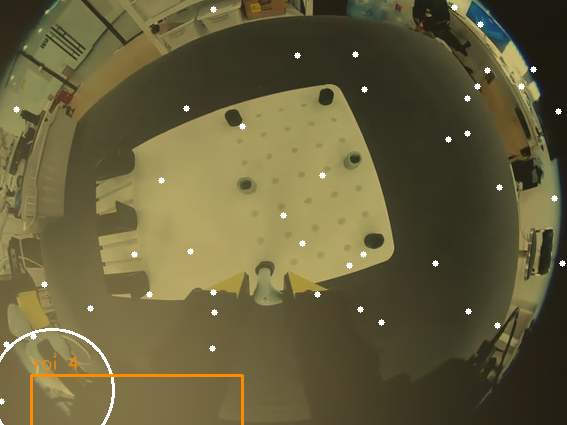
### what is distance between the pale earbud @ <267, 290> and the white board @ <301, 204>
Approximately 6.7 centimeters.

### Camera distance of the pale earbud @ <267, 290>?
Somewhere near 9.1 centimeters.

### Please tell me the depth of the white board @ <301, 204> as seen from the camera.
About 13.3 centimeters from the camera.

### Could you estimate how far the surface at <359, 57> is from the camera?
Somewhere near 14.6 centimeters.

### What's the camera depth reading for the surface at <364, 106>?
Estimated at 14.0 centimeters.

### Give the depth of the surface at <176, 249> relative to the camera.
It's about 13.9 centimeters away.

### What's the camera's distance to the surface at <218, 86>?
Approximately 15.9 centimeters.

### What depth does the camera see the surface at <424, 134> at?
13.1 centimeters or so.

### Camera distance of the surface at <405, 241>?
Depth: 12.6 centimeters.

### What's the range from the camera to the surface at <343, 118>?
13.6 centimeters from the camera.

